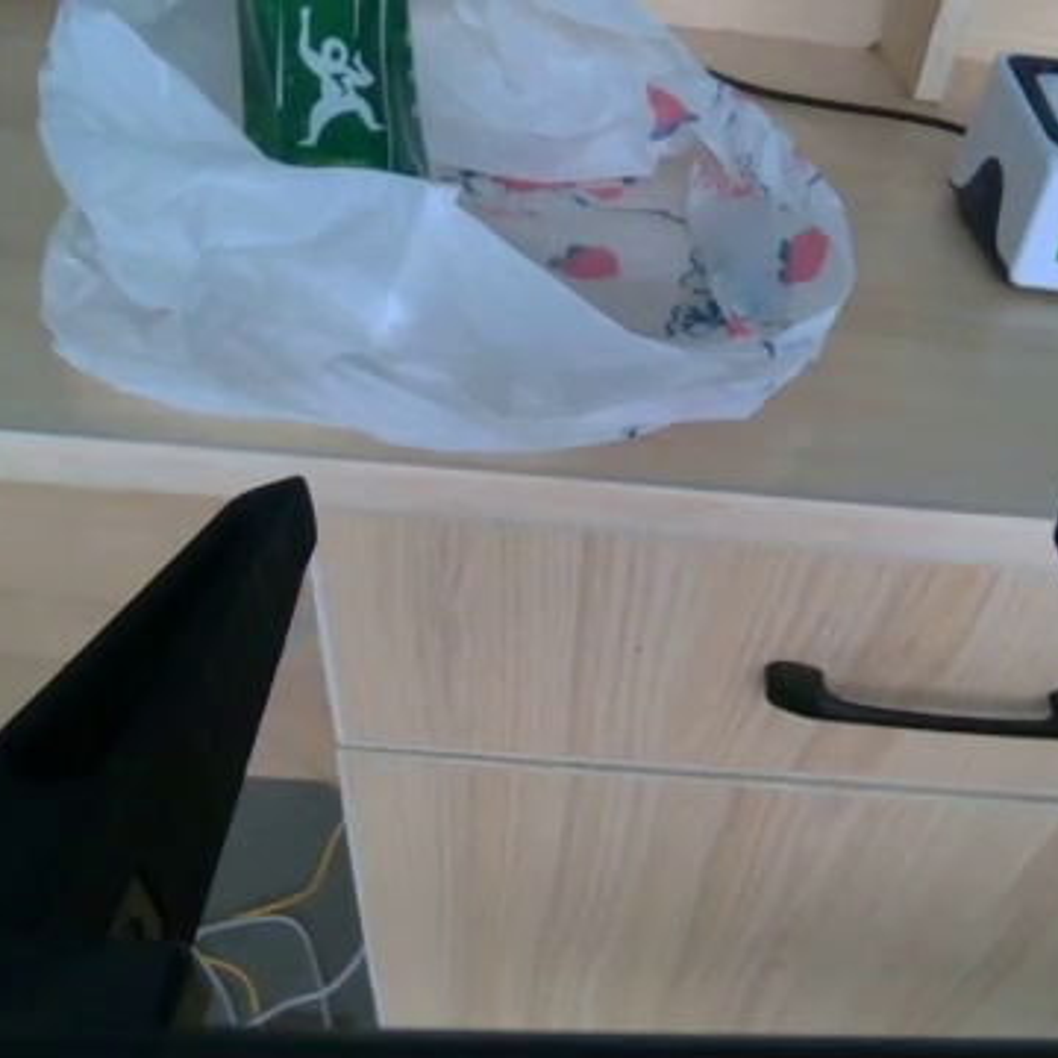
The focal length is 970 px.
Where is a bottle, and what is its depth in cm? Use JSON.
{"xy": [333, 107], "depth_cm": 33.3}
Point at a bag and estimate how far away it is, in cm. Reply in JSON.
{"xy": [318, 292], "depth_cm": 21.6}
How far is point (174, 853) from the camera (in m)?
0.087
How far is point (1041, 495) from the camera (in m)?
0.306
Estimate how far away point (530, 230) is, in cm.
39.7
